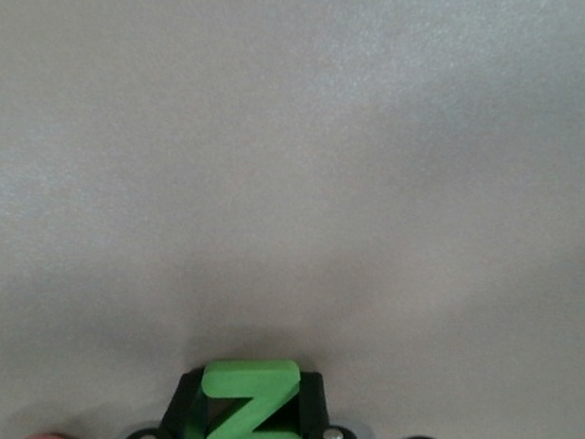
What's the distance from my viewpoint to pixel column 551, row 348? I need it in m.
The camera sees pixel column 551, row 348 at a depth of 0.155 m.
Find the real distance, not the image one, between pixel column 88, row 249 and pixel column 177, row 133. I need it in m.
Straight-line distance, pixel column 88, row 249 to pixel column 177, row 133: 0.048 m.
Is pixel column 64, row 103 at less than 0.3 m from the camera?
Yes.
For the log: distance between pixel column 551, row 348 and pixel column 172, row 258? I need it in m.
The distance from pixel column 551, row 348 to pixel column 172, row 258 is 0.127 m.
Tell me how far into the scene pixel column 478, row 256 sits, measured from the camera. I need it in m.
Along the camera's viewing axis, pixel column 478, row 256 is 0.152 m out.
